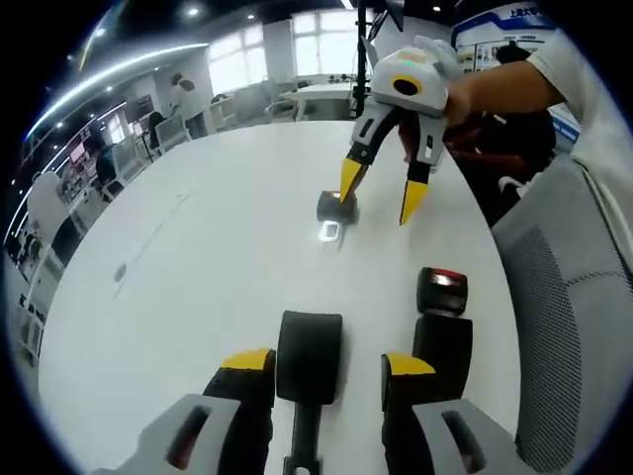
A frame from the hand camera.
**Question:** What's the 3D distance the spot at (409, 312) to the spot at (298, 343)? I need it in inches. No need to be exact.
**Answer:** 4 inches

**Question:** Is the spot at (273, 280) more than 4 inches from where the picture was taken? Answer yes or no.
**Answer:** yes

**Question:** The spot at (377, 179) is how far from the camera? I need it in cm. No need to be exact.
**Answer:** 33 centimeters

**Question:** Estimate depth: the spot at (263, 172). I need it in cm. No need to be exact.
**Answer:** 37 centimeters

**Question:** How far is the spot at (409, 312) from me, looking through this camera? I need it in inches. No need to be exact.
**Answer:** 7 inches

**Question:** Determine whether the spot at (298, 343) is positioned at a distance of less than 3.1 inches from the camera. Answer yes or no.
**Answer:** no

